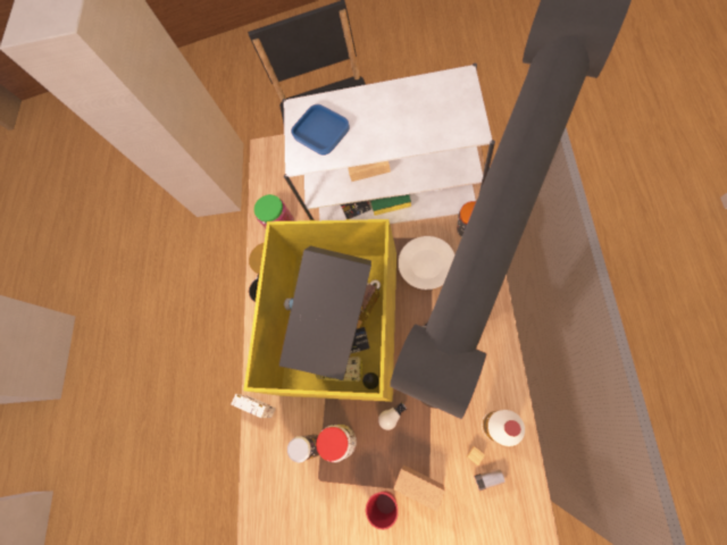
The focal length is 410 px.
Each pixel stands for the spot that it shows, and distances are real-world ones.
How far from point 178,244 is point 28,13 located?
1262 millimetres

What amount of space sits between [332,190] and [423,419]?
625 mm

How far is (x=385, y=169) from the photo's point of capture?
1056mm

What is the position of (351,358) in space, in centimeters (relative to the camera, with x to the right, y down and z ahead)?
(-3.0, 21.6, 103.8)

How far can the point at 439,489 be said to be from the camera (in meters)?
0.88

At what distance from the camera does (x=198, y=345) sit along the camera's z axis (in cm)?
219.2

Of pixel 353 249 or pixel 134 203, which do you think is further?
pixel 134 203

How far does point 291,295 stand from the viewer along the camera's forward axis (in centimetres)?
116.4

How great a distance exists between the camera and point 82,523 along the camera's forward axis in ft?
6.50

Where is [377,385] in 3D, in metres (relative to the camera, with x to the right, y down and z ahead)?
(0.035, 0.282, 1.028)

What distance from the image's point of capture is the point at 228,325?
220.3cm

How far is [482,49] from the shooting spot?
100.29 inches

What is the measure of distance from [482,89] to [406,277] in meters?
1.83

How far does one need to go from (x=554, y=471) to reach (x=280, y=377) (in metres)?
1.02

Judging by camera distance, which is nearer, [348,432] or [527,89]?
[527,89]

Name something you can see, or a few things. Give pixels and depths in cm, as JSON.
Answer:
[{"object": "jar", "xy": [336, 443], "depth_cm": 92.9}, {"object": "plate", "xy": [425, 262], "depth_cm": 114.0}, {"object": "battery", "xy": [489, 479], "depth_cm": 91.9}, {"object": "tray", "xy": [320, 130], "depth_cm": 95.4}]

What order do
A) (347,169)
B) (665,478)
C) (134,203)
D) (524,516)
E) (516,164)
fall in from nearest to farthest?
(516,164) < (665,478) < (524,516) < (347,169) < (134,203)

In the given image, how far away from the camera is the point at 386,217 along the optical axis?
120.4 centimetres
